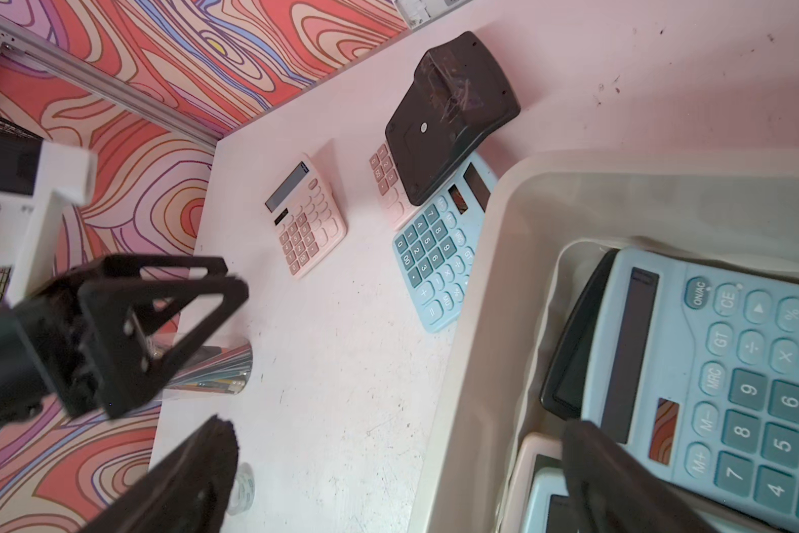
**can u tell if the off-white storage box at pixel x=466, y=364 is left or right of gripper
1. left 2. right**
2

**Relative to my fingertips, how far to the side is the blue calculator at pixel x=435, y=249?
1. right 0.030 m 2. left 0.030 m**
1

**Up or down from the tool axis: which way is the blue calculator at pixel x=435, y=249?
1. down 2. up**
1

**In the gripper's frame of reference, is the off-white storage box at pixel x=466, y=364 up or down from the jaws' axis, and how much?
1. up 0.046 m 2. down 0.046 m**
2

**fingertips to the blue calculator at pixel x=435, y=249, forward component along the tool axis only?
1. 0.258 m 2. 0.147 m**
1

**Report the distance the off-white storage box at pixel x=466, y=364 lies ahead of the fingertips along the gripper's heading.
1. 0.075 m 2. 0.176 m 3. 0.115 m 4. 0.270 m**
1

